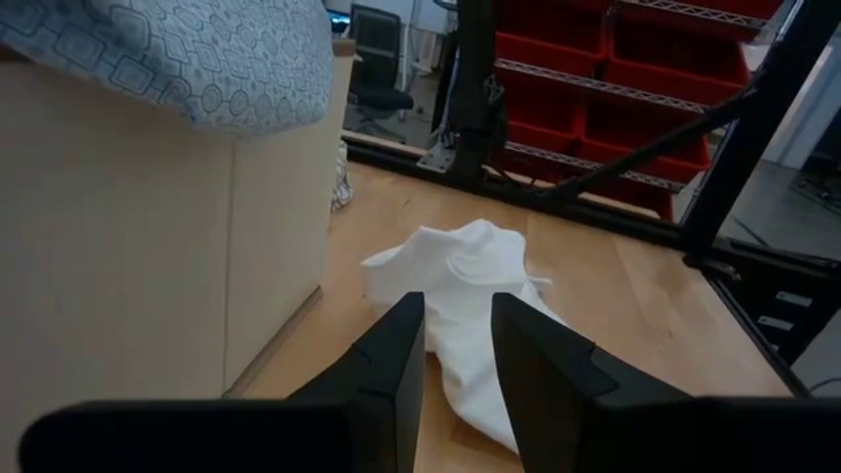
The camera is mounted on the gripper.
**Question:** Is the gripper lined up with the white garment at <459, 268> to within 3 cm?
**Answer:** No.

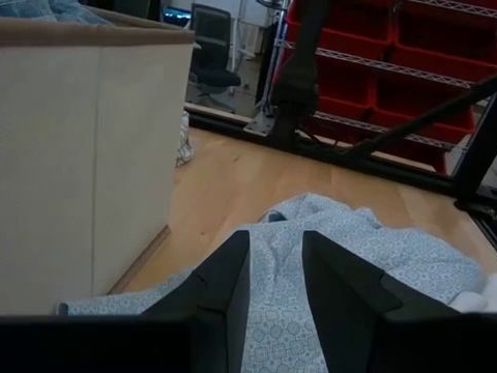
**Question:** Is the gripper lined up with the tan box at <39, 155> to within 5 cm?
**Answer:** No.

